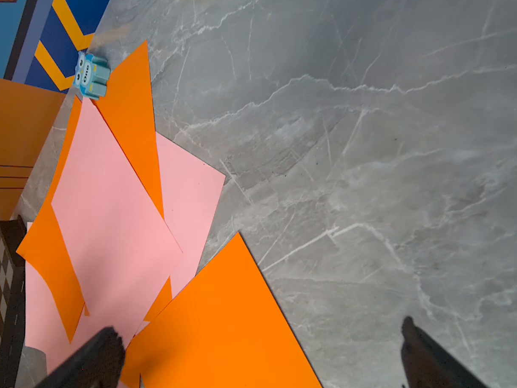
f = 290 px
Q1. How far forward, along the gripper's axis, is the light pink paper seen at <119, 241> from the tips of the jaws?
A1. 229 mm ahead.

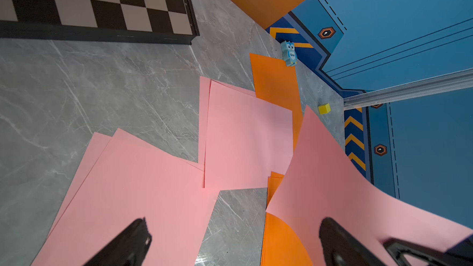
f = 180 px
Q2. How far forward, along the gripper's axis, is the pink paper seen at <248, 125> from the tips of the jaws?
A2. 331 mm ahead.

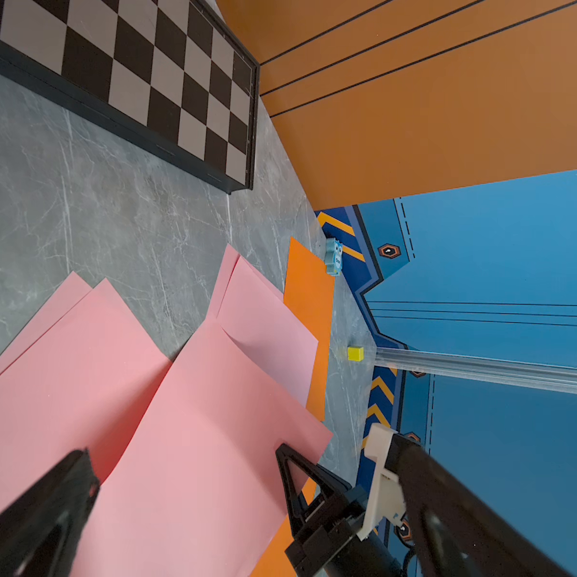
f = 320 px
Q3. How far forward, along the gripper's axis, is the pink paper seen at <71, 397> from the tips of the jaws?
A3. 135 mm ahead.

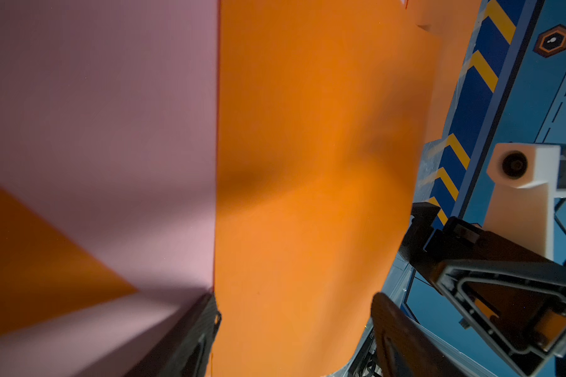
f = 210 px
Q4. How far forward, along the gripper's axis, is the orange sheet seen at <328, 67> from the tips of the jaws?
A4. 49 mm ahead.

